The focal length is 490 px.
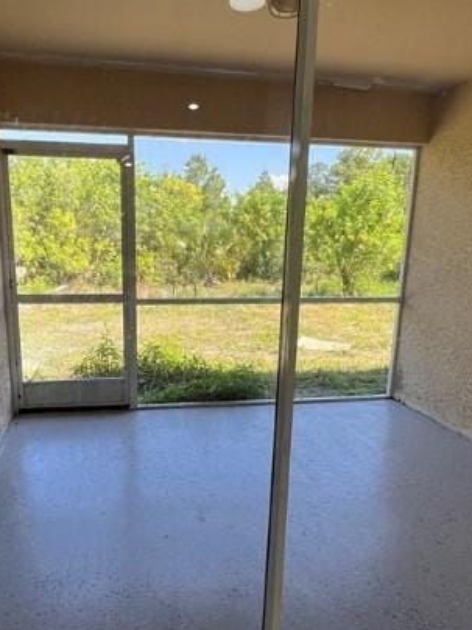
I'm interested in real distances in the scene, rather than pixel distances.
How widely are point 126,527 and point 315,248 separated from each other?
156cm

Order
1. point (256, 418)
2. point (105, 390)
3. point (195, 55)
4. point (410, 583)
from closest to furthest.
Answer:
point (410, 583), point (256, 418), point (195, 55), point (105, 390)

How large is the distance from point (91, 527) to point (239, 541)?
0.71m

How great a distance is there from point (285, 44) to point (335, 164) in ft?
2.44

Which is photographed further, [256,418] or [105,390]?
[105,390]

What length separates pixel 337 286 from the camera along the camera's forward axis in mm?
2798

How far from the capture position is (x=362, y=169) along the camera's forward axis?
3.03 meters

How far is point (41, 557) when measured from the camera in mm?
2013

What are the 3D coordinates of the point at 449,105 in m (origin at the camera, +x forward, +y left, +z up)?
(3.64, -1.44, 1.41)

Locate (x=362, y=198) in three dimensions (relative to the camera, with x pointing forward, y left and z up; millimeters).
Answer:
(2904, -692, 635)

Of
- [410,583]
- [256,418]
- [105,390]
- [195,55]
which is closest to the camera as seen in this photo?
[410,583]

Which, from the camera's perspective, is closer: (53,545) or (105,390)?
(53,545)

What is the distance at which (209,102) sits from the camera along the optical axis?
3183 millimetres

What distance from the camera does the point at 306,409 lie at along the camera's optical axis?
3.71m

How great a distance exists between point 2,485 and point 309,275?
200 cm

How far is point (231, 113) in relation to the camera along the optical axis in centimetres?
296

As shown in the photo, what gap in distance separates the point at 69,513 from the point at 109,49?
2.67m

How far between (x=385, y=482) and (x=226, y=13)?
2.61 metres

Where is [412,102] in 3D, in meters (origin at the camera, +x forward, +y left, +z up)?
(3.65, -1.19, 1.45)

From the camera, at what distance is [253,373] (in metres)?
2.61

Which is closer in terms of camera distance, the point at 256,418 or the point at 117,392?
the point at 256,418

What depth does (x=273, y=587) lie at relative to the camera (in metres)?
1.48

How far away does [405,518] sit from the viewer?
252 centimetres
